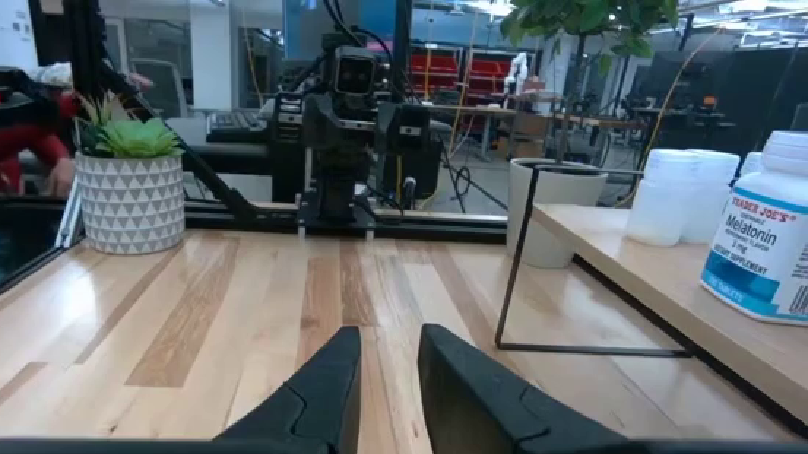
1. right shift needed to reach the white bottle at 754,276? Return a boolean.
true
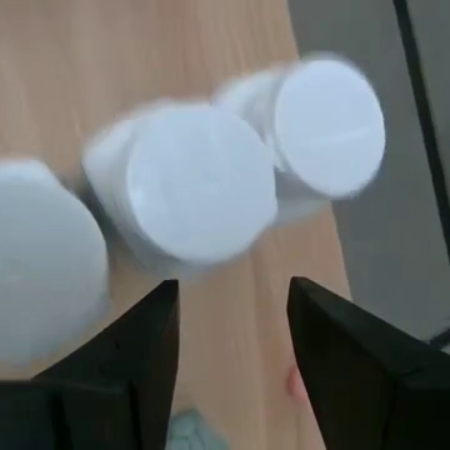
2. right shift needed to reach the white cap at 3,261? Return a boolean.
false
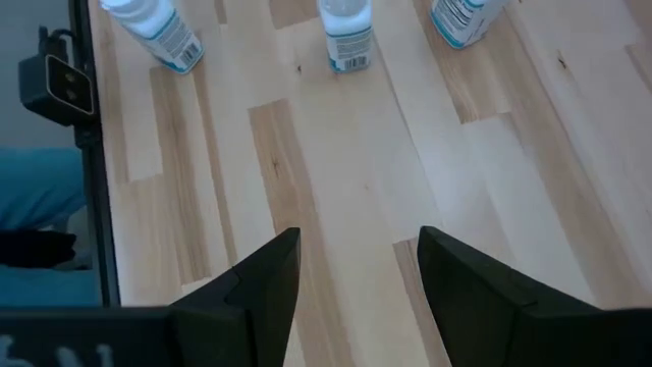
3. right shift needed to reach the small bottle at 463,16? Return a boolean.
true
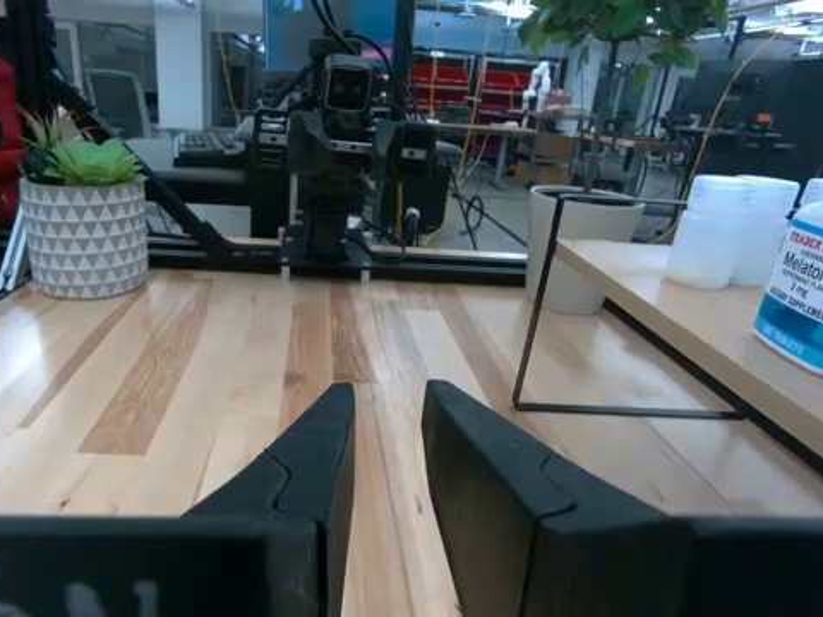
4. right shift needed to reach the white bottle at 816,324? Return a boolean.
true
